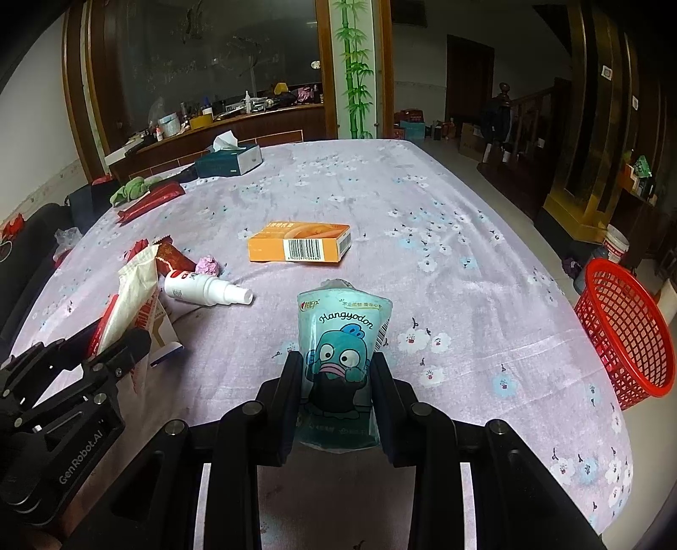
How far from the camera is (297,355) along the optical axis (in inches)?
4.58

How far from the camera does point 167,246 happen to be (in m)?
0.254

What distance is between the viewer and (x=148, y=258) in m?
0.131

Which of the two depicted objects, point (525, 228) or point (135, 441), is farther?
point (525, 228)

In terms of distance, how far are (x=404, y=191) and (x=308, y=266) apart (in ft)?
0.761

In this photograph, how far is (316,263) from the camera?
0.269 metres

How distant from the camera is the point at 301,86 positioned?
0.894m

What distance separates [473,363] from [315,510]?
0.151m

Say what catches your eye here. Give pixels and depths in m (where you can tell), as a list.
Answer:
- purple tablecloth (444, 219): 0.319 m
- white bucket (616, 249)
- teal Hangyodon pouch (342, 339): 0.111 m
- white spray bottle (203, 287): 0.220 m
- red mesh basket (626, 334)
- orange box (301, 243): 0.250 m

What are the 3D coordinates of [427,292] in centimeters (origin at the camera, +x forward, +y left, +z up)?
(22.9, -8.6, 0.0)

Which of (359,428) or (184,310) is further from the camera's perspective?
(184,310)

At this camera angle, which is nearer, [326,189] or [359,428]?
[359,428]

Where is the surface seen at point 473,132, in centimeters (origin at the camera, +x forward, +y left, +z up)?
(263.1, -187.2, 214.5)

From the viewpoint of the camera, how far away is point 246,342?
0.205 m

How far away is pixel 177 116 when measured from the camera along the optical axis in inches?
34.99

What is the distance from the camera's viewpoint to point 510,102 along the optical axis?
1773 mm

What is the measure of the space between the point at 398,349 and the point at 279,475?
124mm

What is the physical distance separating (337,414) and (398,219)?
0.282 m
